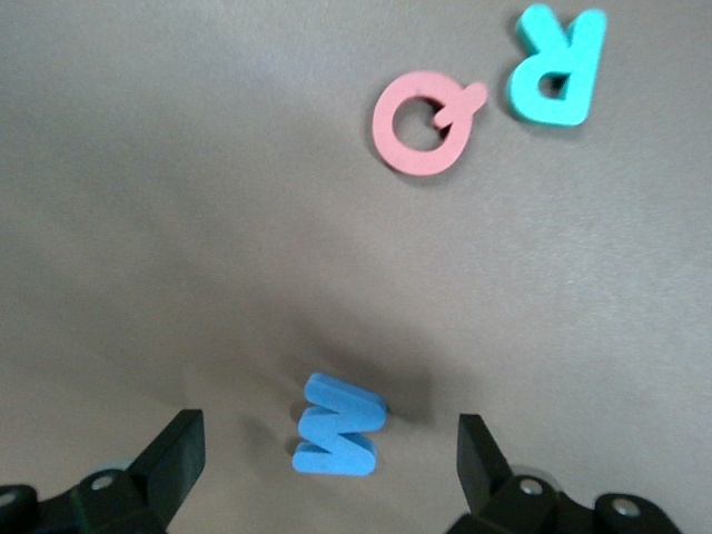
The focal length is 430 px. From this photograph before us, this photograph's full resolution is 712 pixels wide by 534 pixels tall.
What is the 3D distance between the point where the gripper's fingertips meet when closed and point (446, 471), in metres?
0.05

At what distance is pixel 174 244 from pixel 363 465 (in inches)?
4.27

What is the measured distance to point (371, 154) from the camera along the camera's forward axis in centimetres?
14.8

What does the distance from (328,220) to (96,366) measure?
11.0cm

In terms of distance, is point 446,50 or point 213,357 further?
point 213,357

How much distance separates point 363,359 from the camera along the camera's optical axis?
0.16 m

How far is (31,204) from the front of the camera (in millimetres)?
160

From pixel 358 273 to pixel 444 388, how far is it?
5.4 centimetres

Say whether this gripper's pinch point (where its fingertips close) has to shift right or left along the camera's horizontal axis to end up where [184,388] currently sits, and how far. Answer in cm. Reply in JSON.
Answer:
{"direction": "left", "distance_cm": 5.9}

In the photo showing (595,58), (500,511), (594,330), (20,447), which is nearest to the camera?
(500,511)

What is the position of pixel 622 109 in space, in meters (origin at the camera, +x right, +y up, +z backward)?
(0.086, 0.053, -0.140)

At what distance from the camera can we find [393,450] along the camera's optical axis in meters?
0.17

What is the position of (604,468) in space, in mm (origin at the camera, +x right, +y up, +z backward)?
(93, -75, -162)

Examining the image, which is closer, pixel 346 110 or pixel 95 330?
pixel 346 110

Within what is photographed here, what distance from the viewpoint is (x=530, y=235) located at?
0.489 ft

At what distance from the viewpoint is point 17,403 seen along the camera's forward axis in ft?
0.57

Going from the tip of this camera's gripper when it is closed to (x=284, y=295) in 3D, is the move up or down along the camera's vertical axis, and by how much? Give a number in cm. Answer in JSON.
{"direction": "up", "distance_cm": 5.4}

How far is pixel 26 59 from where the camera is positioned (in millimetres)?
150

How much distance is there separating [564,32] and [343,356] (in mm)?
132

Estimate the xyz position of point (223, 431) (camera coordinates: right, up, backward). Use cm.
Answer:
(-5.4, -6.3, -17.1)

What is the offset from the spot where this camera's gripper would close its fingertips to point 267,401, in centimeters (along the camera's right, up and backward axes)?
(-2.5, 1.2, -0.3)

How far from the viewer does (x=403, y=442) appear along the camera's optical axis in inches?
6.54

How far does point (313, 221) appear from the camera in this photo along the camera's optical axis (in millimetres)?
153

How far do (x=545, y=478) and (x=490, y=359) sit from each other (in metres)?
0.05

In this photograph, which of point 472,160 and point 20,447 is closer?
point 472,160

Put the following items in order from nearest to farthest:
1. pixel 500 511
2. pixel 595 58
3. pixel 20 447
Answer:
pixel 500 511 < pixel 595 58 < pixel 20 447

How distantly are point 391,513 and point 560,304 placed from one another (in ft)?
0.35
